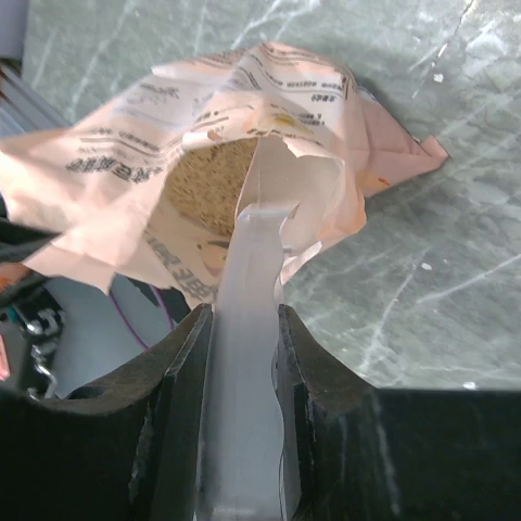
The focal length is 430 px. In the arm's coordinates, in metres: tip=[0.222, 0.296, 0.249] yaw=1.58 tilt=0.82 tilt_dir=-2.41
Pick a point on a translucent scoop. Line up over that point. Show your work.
Translucent scoop: at (242, 431)
Where the gripper would land: (245, 311)
Error right in the image: about 0.021 m
Error up in the image: about -0.021 m
Image right, in the arm's axes = (cos(yaw), sin(yaw)) = (cos(1.58), sin(1.58)) = (-0.009, 1.000)
Image up, in the arm's axes = (-sin(yaw), cos(yaw)) = (-1.000, -0.009)
Move = error right * image right + error up * image up = 0.021 * (-0.009, 1.000) + (-0.021) * (-1.000, -0.009) = (0.021, 0.021) m
Goal = tip + move = (0.222, 0.296) + (0.021, 0.021) = (0.243, 0.317) m
Length of the move = sqrt(0.021^2 + 0.021^2) = 0.030 m
Lined up before the move (within 0.02 m)? 0.030 >= 0.02, so no
